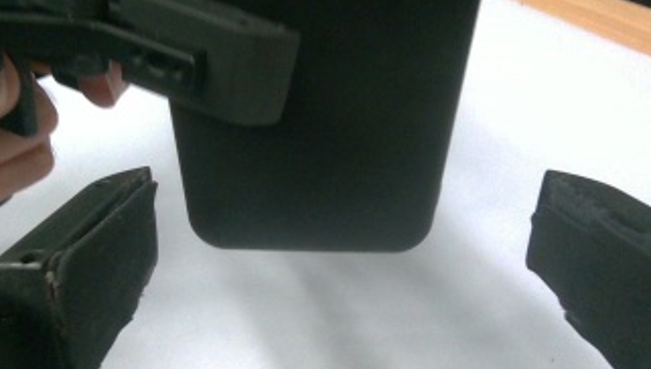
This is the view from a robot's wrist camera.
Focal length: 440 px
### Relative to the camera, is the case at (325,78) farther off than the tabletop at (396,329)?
no

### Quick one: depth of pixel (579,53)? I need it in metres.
0.344

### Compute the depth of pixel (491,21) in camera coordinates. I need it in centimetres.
38.4

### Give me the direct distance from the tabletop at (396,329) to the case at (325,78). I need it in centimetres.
14.9

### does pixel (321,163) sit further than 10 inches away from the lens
no

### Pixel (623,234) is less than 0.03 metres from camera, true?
no

